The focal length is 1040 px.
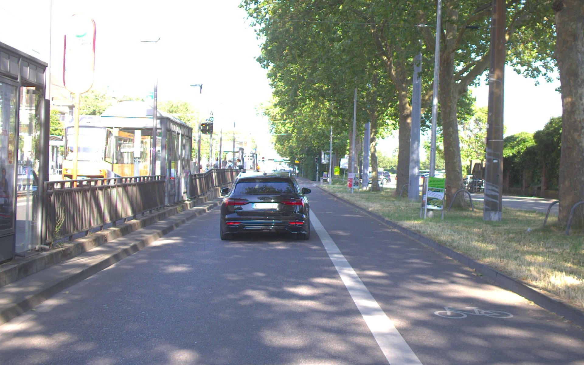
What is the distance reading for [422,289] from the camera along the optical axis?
1305 cm

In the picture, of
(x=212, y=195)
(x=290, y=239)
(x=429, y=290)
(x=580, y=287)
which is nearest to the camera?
(x=580, y=287)

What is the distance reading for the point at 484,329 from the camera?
9879 millimetres

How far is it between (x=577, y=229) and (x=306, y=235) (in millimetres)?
5780

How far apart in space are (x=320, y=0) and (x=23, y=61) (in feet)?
89.4

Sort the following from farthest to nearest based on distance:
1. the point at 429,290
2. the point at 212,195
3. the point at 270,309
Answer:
1. the point at 212,195
2. the point at 429,290
3. the point at 270,309

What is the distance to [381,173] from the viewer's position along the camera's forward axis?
224 ft

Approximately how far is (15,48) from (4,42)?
0.72ft

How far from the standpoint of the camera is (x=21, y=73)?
12634 millimetres

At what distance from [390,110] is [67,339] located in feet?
195

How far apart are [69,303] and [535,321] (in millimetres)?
4995

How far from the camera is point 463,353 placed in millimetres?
8511

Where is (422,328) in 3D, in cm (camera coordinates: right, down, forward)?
(126, 141, 993)

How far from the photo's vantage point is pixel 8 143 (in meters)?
12.0

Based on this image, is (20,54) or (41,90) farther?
(41,90)

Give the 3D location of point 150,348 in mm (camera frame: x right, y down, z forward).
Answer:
(-1181, 1417, 8785)

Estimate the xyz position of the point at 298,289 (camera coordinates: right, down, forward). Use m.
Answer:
(0.11, 1.37, 12.99)

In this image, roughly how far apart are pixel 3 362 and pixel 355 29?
41440mm

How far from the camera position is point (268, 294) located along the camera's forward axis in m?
12.4

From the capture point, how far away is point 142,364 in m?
8.04

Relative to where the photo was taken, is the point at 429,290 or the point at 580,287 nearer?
the point at 580,287

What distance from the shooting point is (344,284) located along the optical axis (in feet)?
44.1
